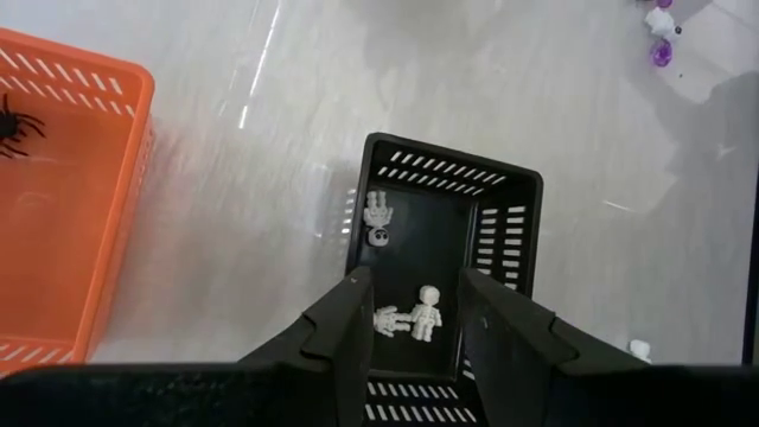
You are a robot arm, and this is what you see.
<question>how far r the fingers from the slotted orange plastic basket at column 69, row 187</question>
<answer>approx. 207 mm</answer>
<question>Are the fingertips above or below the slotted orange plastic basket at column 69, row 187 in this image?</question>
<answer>below</answer>
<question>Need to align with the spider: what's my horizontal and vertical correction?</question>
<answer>199 mm to the left, 36 mm up</answer>
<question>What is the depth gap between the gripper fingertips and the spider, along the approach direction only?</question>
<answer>approx. 107 mm</answer>
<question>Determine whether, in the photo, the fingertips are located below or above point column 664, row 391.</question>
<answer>above</answer>
